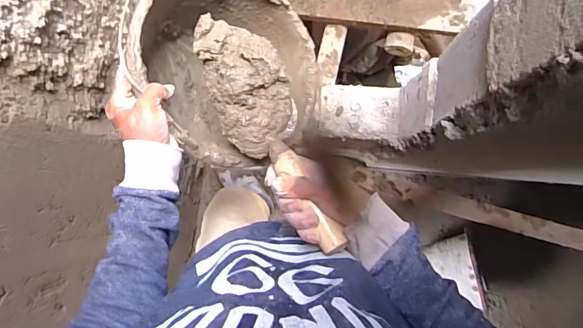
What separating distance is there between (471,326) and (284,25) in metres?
0.439

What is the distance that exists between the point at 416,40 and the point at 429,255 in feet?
2.068

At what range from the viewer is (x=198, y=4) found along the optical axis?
0.592m

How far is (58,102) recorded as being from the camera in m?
0.604

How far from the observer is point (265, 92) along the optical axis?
51.3cm

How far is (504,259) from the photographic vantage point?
1.305 m

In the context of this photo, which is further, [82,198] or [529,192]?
[529,192]

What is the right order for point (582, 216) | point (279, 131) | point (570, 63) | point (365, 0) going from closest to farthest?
point (570, 63) → point (279, 131) → point (365, 0) → point (582, 216)

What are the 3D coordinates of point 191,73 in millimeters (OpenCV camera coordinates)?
(-165, -149, 687)

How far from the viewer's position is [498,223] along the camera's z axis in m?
1.256

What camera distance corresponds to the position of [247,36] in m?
0.519

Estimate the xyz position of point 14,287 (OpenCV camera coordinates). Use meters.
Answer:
(-0.374, 0.165, 0.573)

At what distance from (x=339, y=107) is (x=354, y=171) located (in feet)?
1.576

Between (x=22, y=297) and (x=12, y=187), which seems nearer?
(x=12, y=187)

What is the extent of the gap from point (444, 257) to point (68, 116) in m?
1.021

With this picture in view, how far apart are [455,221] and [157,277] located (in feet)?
3.482

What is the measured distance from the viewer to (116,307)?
429mm

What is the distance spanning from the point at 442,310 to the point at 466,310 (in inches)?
1.03

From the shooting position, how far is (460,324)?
0.431 meters

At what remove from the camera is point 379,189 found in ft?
4.061

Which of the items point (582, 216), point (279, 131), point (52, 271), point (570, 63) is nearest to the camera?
point (570, 63)

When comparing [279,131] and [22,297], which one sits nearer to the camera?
[279,131]

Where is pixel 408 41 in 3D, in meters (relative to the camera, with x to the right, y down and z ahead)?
(0.352, -0.372, 1.284)
